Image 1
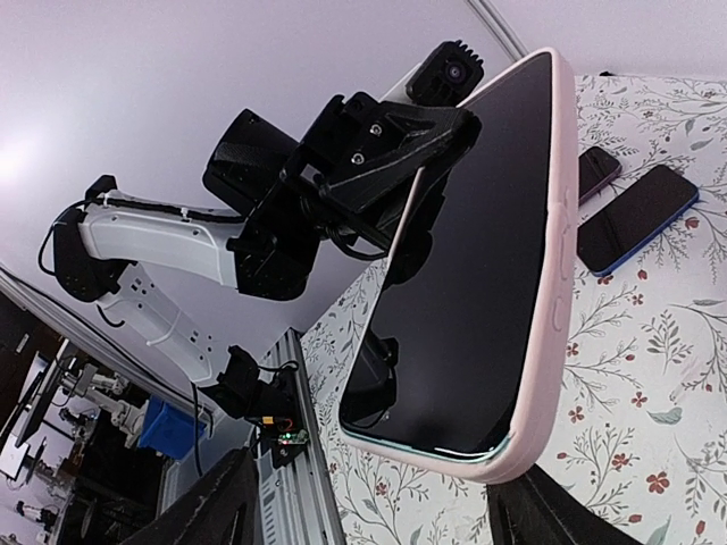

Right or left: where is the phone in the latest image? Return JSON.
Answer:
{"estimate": "right"}
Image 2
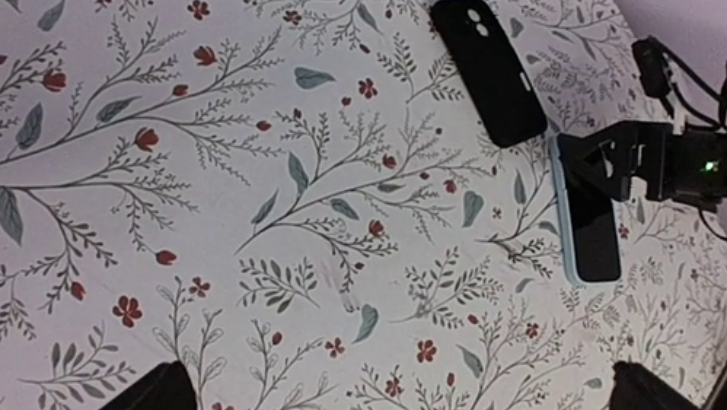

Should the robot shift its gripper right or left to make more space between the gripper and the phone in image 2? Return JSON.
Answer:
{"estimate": "left"}
